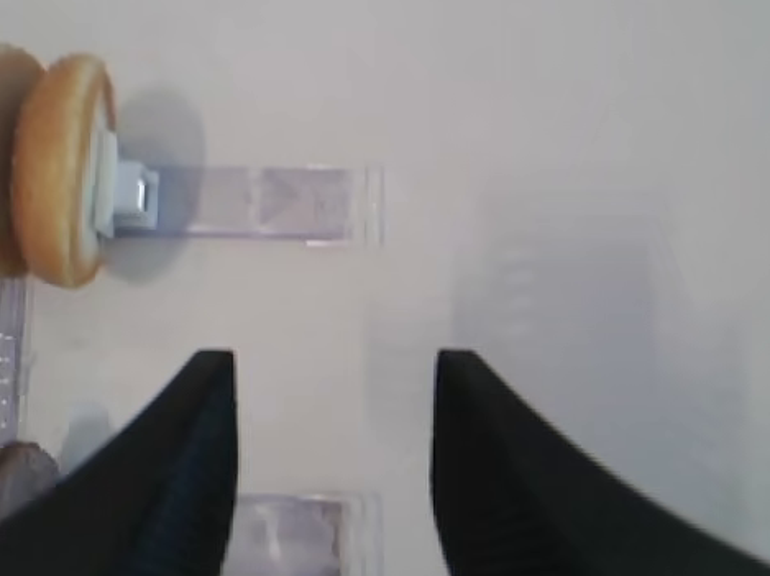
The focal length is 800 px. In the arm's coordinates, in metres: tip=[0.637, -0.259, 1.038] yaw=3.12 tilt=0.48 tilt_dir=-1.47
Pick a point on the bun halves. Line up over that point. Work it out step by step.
Bun halves: at (20, 166)
Where the gripper would land: (364, 345)
Gap right in the image ≈ -0.121 m
Gap up in the image ≈ 0.066 m
Image right, in the arm's axes = (cos(yaw), sin(yaw)) = (cos(3.12), sin(3.12)) = (-1.000, 0.022)
Image up, in the arm's axes = (-sin(yaw), cos(yaw)) = (-0.022, -1.000)
Move = gap right × image right + gap up × image up = -0.121 × (-1.000, 0.022) + 0.066 × (-0.022, -1.000) = (0.120, -0.069) m
New position = tip + move = (0.637, -0.259) + (0.120, -0.069) = (0.757, -0.328) m
Length of the move = √(0.120² + (-0.069)²) = 0.138 m
Lined up before the move (within 0.02 m)? 0.138 ≥ 0.02, so no
